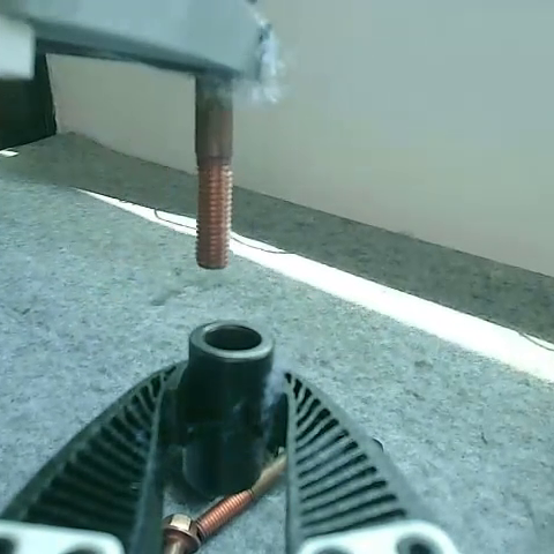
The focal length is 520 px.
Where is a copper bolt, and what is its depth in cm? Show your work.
Pixel: (212, 143)
Opposite edges: (214, 79), (214, 268)
Span in the image = 268 - 79 = 189 px
True span ≈ 4.8 cm
Distance = focal length * true span / span in the image = 520 * 4.8 / 189 = 13.2 cm
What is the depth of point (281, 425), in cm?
11.2
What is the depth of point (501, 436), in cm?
28.5
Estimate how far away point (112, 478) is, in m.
0.088
